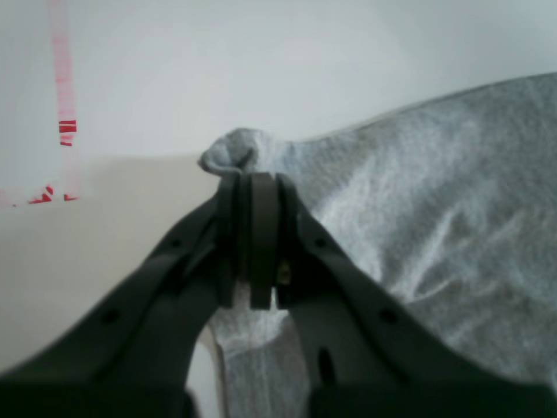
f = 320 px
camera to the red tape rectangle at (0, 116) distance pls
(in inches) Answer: 6.3 inches
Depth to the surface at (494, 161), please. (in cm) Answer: 16.9 centimetres
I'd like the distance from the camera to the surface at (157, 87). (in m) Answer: 0.163 metres
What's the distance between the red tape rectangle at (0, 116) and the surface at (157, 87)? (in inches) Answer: 3.5 inches
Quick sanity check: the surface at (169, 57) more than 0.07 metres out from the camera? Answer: yes
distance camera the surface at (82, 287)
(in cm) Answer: 15.2 centimetres
